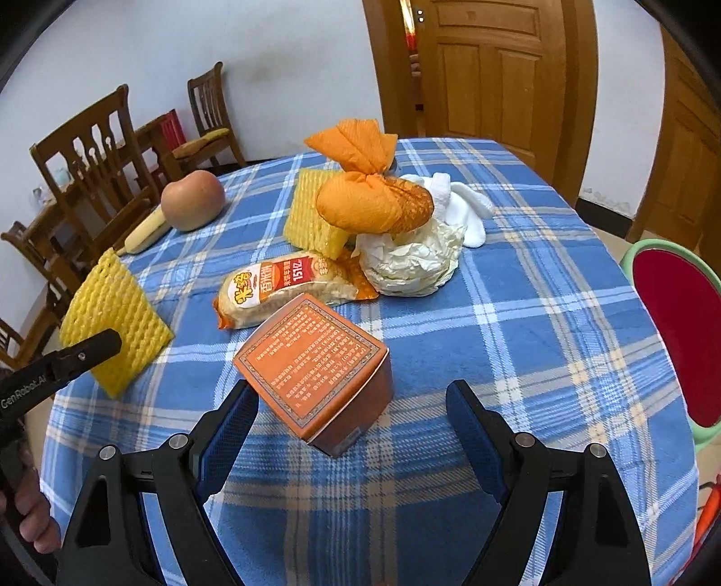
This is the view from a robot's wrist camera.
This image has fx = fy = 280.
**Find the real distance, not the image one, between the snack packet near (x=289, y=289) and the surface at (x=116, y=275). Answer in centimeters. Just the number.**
13.1

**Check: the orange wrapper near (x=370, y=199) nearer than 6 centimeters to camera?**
no

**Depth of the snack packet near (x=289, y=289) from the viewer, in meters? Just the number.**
0.156

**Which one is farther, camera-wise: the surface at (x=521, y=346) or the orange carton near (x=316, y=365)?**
surface at (x=521, y=346)

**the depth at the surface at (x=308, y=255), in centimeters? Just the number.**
17.2

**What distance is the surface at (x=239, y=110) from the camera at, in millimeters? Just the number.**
1327

